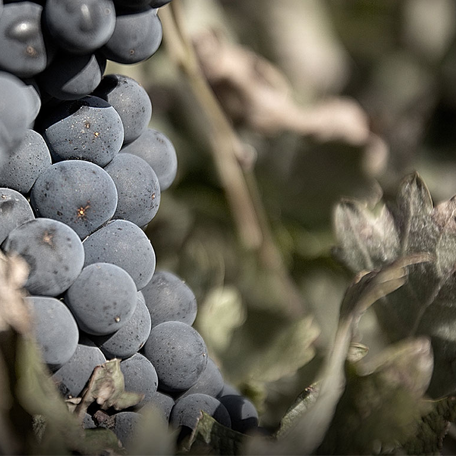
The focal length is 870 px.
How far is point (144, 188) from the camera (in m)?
0.157
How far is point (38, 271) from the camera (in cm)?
13.9
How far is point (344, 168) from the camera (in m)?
0.286
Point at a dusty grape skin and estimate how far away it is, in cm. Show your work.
Position in the image: (75, 195)
Edges: (33, 185), (116, 205)
Apparent span = √((116 − 33)² + (205 − 185)²) = 85 px
True span ≈ 1.4 cm
Distance from the camera = focal length × true span ÷ apparent span = 870 × 1.4 ÷ 85 = 14.3 cm
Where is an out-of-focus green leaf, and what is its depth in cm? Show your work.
Position in the image: (219, 317)
Edges: (211, 352), (228, 287)
Apparent span = √((228 − 211)² + (352 − 287)²) = 67 px
True span ≈ 1.7 cm
Distance from the camera = focal length × true span ÷ apparent span = 870 × 1.7 ÷ 67 = 22.1 cm
